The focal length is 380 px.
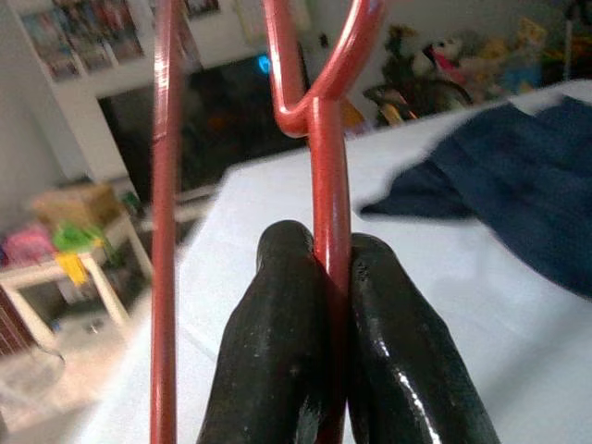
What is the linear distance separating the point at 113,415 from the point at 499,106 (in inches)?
17.97

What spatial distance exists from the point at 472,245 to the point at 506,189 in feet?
0.174

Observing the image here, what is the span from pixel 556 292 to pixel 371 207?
19.5 cm

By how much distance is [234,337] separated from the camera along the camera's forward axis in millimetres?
61

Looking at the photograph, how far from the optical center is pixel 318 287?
0.067 meters

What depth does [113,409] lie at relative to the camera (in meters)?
0.219

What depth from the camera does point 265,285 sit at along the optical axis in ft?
0.214

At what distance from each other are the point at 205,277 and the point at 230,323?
296 millimetres

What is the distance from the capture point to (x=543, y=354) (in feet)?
0.570

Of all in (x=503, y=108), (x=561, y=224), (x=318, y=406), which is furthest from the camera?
(x=503, y=108)

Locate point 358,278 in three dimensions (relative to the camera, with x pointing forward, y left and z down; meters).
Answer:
(0.070, -0.011, 0.011)

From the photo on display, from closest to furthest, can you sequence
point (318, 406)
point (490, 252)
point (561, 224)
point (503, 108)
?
point (318, 406) < point (561, 224) < point (490, 252) < point (503, 108)

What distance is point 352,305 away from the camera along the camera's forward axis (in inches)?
2.68

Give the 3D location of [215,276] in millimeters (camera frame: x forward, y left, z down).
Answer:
(345, 78, 50)

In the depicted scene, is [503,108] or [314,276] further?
[503,108]

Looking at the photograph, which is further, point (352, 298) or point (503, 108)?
point (503, 108)

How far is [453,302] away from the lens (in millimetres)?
223

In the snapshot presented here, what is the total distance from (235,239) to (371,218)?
15.3 centimetres

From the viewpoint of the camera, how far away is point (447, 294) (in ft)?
0.761

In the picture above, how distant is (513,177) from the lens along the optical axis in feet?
0.936

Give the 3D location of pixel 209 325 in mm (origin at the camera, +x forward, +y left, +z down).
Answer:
(272, 66, 75)

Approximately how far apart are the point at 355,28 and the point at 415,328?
0.183 feet
